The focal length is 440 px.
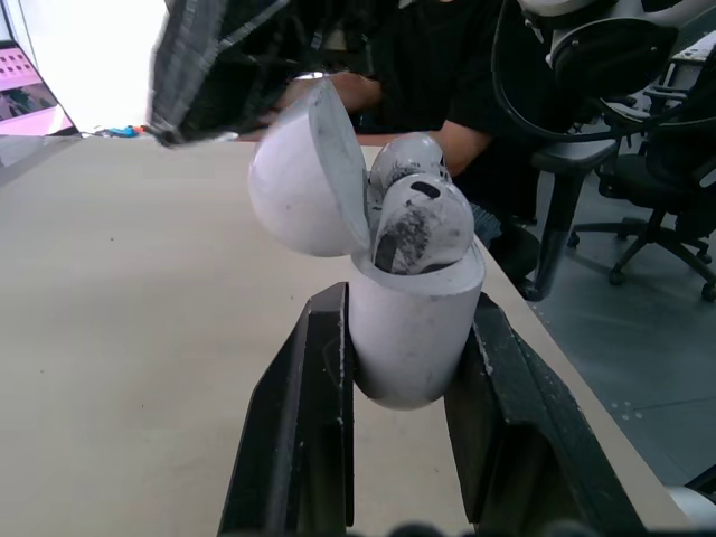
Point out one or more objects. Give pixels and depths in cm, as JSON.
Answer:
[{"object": "earbud case", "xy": [408, 337], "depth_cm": 6.4}, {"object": "lid", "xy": [303, 185], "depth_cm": 5.7}]

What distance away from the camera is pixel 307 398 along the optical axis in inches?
2.44

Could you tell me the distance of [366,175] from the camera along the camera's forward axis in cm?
8.0

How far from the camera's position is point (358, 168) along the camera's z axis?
0.074 meters

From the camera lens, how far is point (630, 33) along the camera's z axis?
23.9 cm

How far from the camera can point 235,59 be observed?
75mm

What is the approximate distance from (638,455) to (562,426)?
0.151 m

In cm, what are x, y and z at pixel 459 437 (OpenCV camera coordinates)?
(1.7, 2.9, 7.4)

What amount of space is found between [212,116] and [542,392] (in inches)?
2.80

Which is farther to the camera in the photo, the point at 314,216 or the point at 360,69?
the point at 360,69

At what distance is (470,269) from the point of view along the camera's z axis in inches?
2.53

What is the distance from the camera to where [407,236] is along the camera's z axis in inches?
2.39

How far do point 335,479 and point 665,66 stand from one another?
0.956ft

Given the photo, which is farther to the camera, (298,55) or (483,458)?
(298,55)

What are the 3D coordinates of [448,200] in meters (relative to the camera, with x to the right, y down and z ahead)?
(0.012, -0.009, 0.061)

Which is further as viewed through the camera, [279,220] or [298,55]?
[298,55]

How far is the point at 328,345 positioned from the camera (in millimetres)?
71

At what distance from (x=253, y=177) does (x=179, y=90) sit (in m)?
0.028
